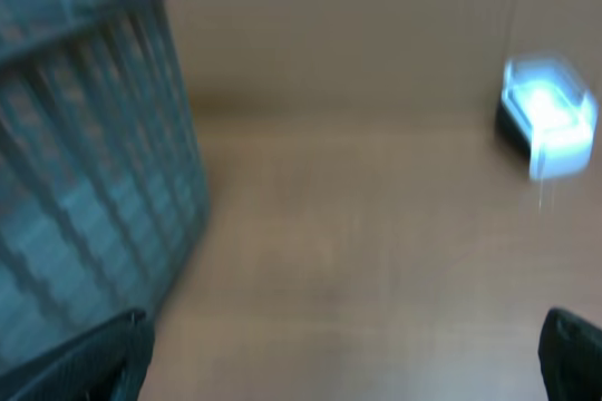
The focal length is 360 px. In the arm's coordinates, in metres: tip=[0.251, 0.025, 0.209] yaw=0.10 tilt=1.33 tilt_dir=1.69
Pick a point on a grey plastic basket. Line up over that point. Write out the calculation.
Grey plastic basket: at (96, 195)
Where the gripper would land: below the picture
Error right in the picture ≈ -0.168 m
Error up in the picture ≈ 0.135 m
Picture right, in the arm's axes = (cos(yaw), sin(yaw)) = (cos(0.10), sin(0.10)) = (0.995, 0.100)
Picture up, in the arm's axes = (-sin(yaw), cos(yaw)) = (-0.100, 0.995)
Move = error right × picture right + error up × picture up = -0.168 × (0.995, 0.100) + 0.135 × (-0.100, 0.995) = (-0.181, 0.118) m
Target = tip + move = (0.251, 0.025) + (-0.181, 0.118) = (0.070, 0.143) m
Length of the move = √((-0.181)² + 0.118²) = 0.216 m
Lined up to begin with (within 0.02 m)? 0.216 ≥ 0.02, so no
